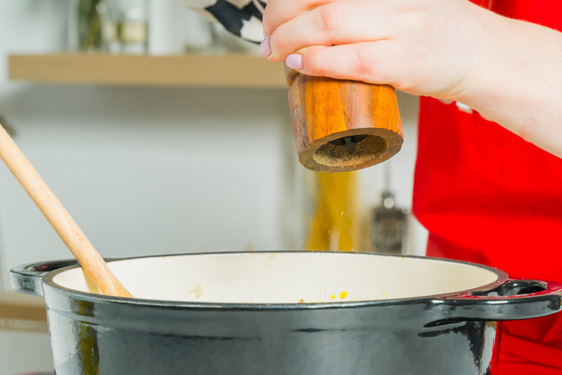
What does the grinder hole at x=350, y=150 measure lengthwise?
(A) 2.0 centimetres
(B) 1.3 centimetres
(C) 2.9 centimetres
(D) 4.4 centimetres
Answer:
D
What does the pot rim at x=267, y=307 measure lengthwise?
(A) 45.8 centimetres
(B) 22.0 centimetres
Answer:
B
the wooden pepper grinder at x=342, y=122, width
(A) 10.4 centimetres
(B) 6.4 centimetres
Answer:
B
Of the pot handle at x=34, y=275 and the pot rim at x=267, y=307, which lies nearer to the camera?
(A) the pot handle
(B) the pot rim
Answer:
B
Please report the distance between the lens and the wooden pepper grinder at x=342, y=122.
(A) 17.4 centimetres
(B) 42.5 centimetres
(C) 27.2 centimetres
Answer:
B
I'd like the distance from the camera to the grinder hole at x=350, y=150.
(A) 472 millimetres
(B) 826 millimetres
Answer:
A
